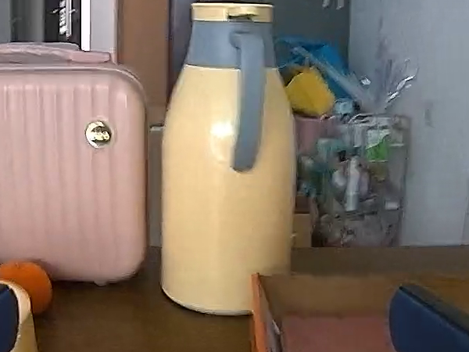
<question>From the middle of the image, which direction, left or right, should a sideways sweep go so that it meets the pink case at (12, 170) on its way to the border?</question>
<answer>Left.</answer>
<question>If the pink case at (12, 170) were pushed to the left in the image, would it end up nearer the photo's centre?</question>
<answer>No.</answer>
